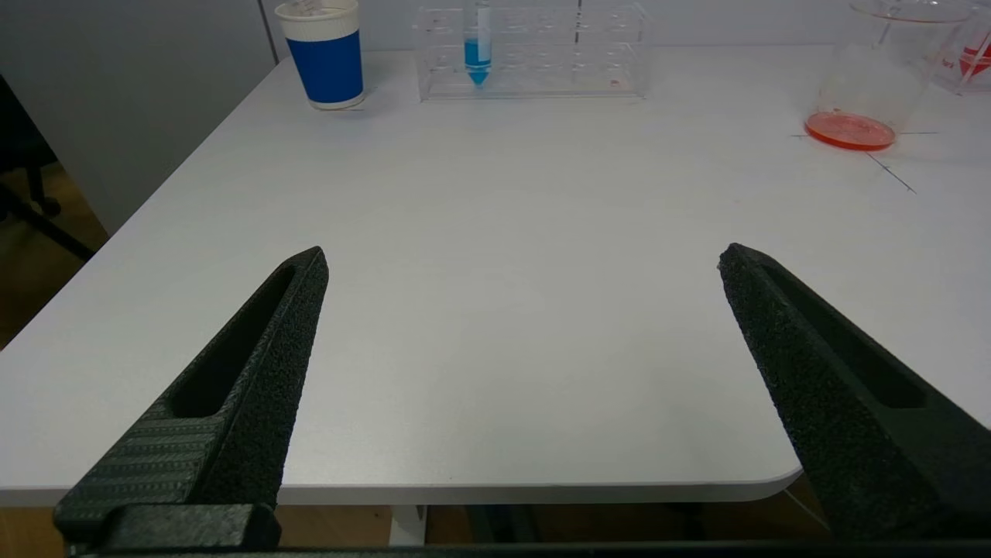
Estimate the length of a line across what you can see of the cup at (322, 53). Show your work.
Physical size ≈ 6.7 cm
Edge pixels: (291, 56), (360, 51)
Size in the image = √((360 - 291)² + (56 - 51)²) = 69 px
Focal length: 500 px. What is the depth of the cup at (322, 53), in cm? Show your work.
Depth = focal length · physical size / size in the image = 500 · 6.7 / 69 = 48.6 cm
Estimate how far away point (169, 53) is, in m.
0.712
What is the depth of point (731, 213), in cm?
36.5
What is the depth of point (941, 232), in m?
0.340
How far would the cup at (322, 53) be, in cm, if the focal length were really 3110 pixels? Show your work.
Depth = focal length · physical size / size in the image = 3110 · 6.7 / 69 = 302.0 cm
